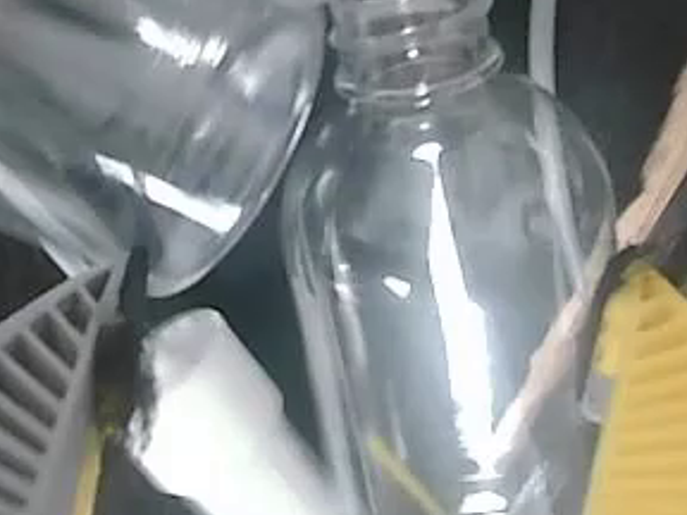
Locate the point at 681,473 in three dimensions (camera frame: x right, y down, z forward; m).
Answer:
(0.029, 0.019, 0.101)

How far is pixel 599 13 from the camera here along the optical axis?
15.5cm

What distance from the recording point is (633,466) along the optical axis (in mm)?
102

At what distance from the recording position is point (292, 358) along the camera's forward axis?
0.600ft

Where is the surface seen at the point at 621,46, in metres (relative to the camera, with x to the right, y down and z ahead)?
(0.040, -0.031, 0.158)

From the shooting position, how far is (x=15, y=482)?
0.098 meters

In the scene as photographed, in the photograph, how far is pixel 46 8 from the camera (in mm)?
136

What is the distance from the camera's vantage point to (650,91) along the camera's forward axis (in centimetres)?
16.3

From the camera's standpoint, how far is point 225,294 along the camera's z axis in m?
0.176

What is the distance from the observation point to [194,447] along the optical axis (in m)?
0.157

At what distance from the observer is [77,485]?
0.345ft
